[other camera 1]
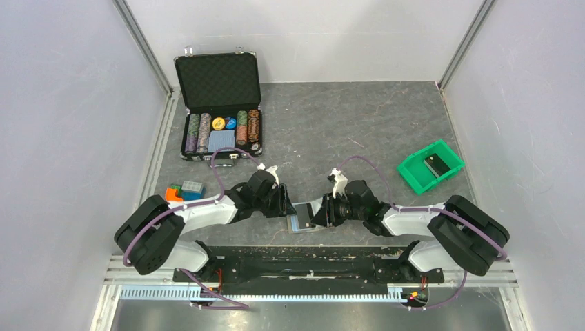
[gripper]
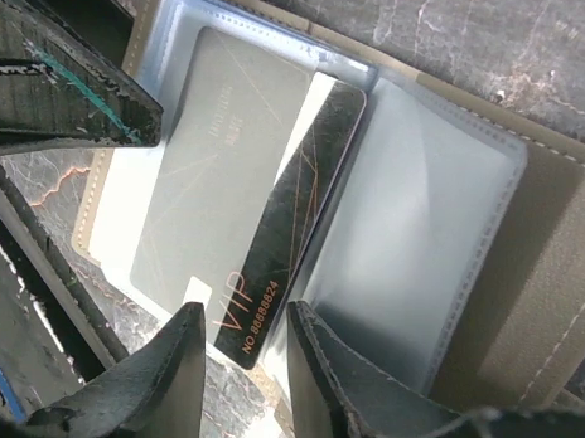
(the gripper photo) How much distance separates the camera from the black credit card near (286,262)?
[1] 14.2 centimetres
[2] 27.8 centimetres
1
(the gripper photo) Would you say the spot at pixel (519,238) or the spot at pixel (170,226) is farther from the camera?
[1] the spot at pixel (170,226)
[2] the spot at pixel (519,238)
1
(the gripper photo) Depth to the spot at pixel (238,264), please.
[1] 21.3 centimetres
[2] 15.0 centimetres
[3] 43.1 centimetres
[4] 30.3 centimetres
2
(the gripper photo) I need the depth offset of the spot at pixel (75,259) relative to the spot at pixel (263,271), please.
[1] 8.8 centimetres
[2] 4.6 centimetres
1
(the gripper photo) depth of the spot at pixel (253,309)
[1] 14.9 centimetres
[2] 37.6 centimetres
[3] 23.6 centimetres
1
